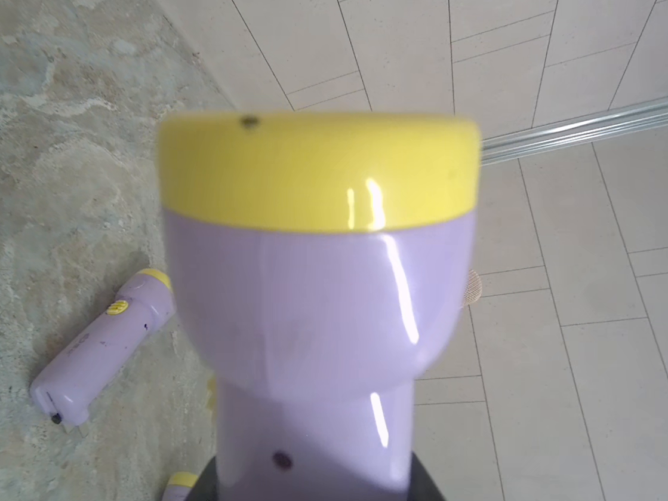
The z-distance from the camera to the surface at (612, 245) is 66.5 cm.
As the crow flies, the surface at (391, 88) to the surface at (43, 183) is 48.8 cm.
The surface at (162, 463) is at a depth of 34.8 cm.
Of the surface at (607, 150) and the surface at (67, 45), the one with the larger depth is the surface at (607, 150).
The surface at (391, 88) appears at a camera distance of 61.7 cm.
